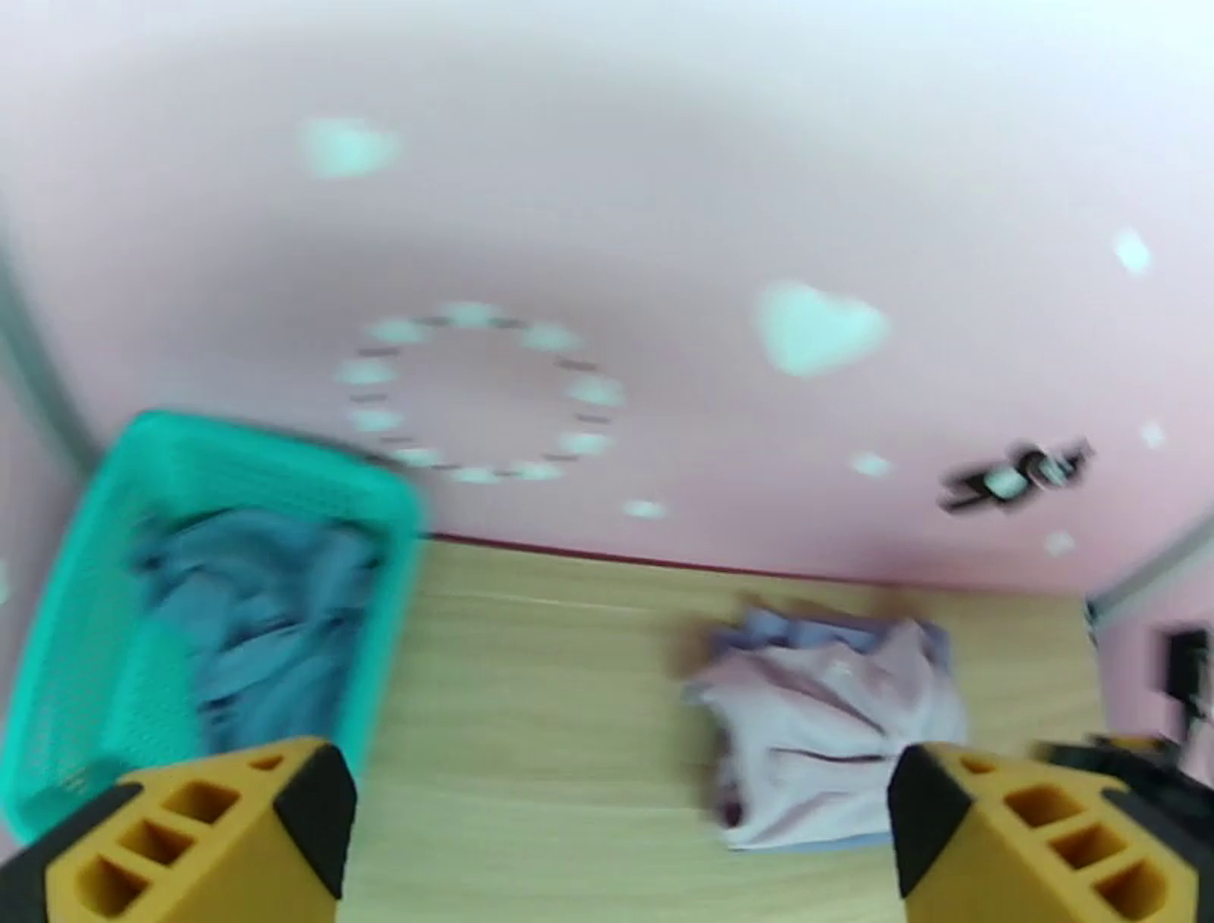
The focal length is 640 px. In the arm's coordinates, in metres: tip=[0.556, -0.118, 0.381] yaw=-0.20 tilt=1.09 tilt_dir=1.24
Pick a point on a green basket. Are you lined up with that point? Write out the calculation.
Green basket: at (226, 444)
Where the gripper would land, going straight down: (483, 831)
Gap right in the picture ≈ -0.218 m
Gap up in the picture ≈ 0.229 m
Picture right, in the arm's axes = (cos(yaw), sin(yaw)) = (cos(-0.20), sin(-0.20)) = (0.980, -0.199)
Picture up, in the arm's axes = (-sin(yaw), cos(yaw)) = (0.199, 0.980)
Move = gap right · picture right + gap up · picture up = -0.218 · (0.980, -0.199) + 0.229 · (0.199, 0.980) = (-0.168, 0.268) m
New position = tip + move = (0.556, -0.118) + (-0.168, 0.268) = (0.388, 0.150) m
Distance to move = √((-0.168)² + 0.268²) = 0.316 m
Lined up (within 0.02 m)? 0.316 ≥ 0.02, so no
